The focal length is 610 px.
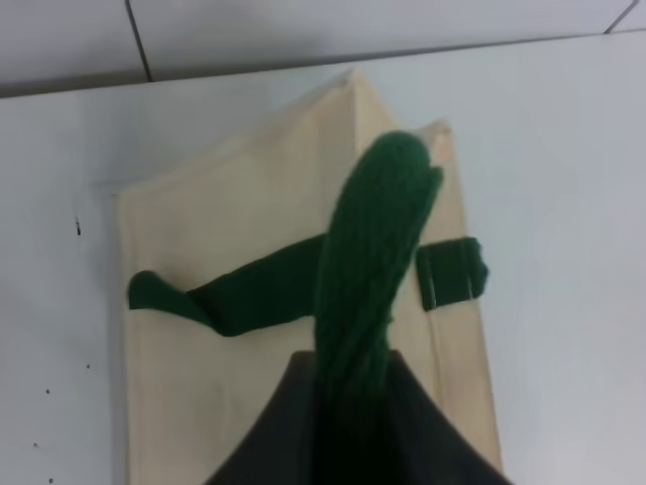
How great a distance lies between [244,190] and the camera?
430 mm

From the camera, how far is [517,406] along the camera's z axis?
0.446 meters

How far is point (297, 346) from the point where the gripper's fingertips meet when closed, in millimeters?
278

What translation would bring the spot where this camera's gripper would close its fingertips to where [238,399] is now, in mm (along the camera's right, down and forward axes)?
(-63, 70, 279)

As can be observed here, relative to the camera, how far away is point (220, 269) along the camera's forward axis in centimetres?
41.7

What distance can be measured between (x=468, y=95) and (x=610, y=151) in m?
0.124

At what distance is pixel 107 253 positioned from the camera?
430 millimetres

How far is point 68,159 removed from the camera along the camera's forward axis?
439 millimetres

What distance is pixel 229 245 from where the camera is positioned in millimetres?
420

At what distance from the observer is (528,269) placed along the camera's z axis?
468mm

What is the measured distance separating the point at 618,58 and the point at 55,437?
52.2 cm

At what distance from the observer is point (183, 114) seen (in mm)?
458

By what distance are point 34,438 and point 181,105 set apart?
0.251 metres

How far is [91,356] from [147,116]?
0.577 feet

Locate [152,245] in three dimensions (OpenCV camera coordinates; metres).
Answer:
(-0.125, -0.002, 0.433)

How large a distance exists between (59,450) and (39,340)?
0.073 metres

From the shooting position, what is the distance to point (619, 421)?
1.487 feet

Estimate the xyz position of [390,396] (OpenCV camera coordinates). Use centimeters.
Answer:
(1.0, 2.4, 10.0)

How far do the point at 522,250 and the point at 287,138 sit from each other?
0.198 meters

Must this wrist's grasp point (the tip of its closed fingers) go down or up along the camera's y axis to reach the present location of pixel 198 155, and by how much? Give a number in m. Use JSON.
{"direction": "up", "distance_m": 0.097}

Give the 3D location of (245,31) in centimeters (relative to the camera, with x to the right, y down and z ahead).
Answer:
(-6.1, -15.8, 45.2)

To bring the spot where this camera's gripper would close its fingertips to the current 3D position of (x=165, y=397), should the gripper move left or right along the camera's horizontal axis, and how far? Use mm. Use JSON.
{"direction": "left", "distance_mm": 113}
